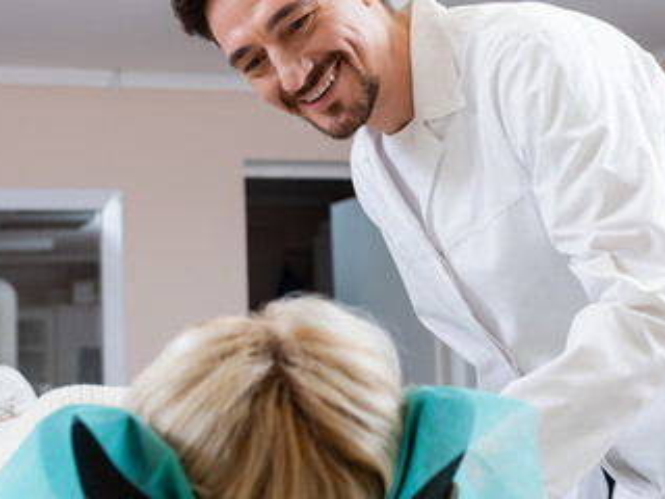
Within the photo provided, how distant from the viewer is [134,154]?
5.98 m

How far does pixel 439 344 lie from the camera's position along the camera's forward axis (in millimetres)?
6232

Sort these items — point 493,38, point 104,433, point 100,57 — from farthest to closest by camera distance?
point 100,57, point 493,38, point 104,433

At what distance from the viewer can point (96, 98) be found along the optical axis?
19.6 ft

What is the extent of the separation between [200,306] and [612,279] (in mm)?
5051

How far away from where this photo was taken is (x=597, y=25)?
1.30 m

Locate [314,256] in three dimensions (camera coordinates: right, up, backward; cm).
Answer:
(-9, -4, -718)

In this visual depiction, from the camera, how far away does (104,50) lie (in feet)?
18.3

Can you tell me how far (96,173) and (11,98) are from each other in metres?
0.45

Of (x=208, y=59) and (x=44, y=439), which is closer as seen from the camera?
(x=44, y=439)

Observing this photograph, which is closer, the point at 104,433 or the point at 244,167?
the point at 104,433

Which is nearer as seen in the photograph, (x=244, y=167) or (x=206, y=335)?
(x=206, y=335)

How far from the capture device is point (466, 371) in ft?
20.3

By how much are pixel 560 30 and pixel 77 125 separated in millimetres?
4903

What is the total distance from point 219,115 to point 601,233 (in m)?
5.16

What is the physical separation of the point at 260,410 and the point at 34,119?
5317mm

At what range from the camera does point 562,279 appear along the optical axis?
1296 mm

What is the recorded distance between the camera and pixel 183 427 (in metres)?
0.72

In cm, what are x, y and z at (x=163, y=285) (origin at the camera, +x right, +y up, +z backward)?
(-71, -15, -595)

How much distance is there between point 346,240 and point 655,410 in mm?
5226

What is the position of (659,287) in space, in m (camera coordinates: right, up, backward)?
(0.23, -0.03, -0.97)

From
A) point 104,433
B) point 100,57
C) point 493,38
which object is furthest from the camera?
point 100,57

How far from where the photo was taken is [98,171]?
19.4 ft
